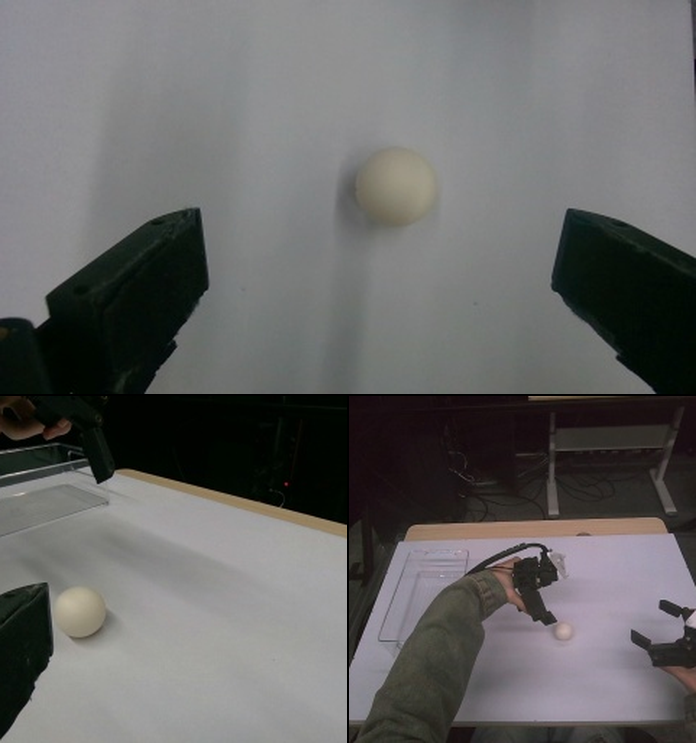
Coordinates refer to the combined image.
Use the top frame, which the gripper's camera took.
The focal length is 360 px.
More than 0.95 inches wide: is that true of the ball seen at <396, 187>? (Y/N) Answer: Y
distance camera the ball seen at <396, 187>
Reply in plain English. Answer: The ball seen at <396, 187> lies at roughly 6.6 inches from the camera.
